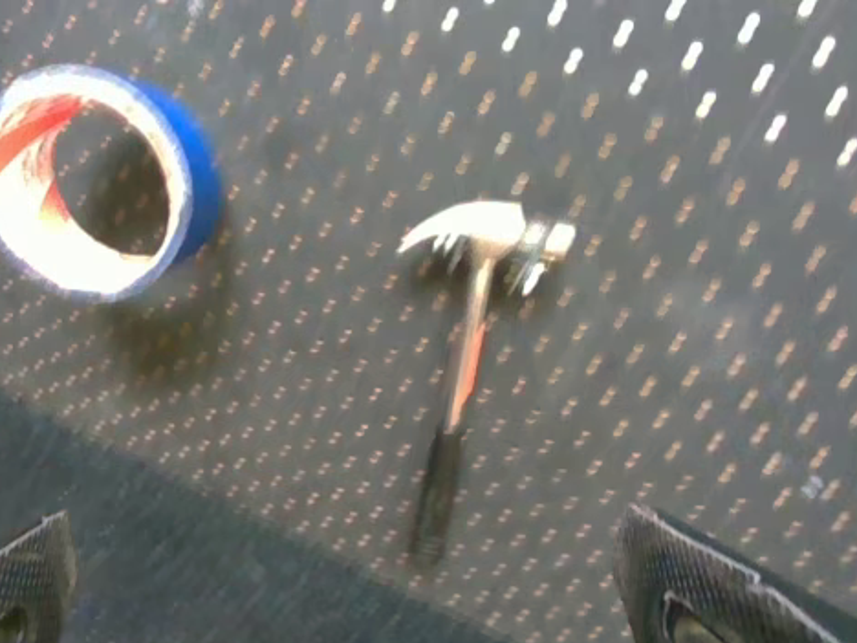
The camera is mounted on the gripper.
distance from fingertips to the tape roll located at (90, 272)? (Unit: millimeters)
238
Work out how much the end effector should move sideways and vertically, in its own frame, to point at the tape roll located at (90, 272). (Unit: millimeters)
129 left; 37 down
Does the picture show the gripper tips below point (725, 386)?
yes
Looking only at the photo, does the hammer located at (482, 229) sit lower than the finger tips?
no
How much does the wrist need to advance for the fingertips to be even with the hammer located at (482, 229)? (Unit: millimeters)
177
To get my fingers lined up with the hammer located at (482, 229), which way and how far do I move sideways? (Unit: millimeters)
55 right
